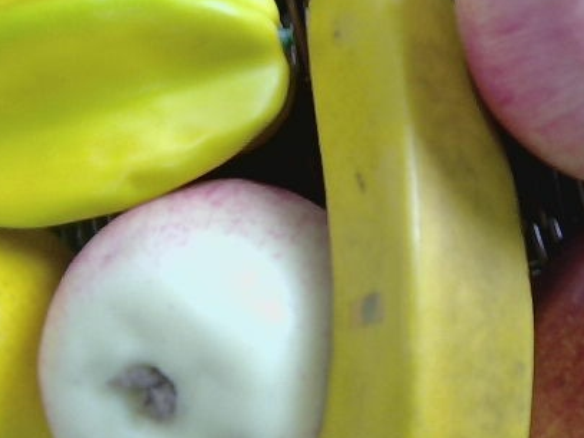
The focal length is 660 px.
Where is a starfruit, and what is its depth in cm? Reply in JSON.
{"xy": [108, 72], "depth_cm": 14.4}
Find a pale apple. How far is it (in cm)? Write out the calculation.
Position in the image: (184, 353)
Edges: (40, 353), (327, 353)
Apparent size = 327 - 40 = 287 px
Physical size: about 6.3 cm
Distance from the camera = focal length * physical size / apparent size = 660 * 6.3 / 287 = 14.5 cm
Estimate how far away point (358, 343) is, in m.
0.127
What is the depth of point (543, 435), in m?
0.144
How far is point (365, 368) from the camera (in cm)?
12.6
